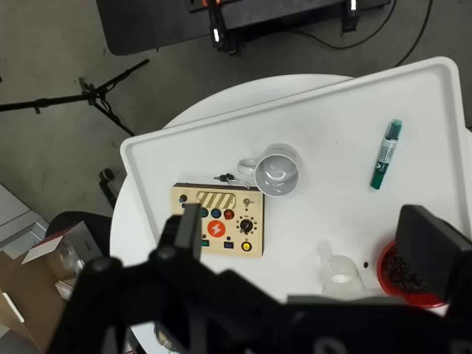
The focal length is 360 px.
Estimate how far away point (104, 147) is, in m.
1.704
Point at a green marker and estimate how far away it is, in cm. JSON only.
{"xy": [386, 155], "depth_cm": 67.9}
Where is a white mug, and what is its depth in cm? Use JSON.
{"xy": [278, 170], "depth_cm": 73.1}
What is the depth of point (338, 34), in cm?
138.2
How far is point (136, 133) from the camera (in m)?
1.678
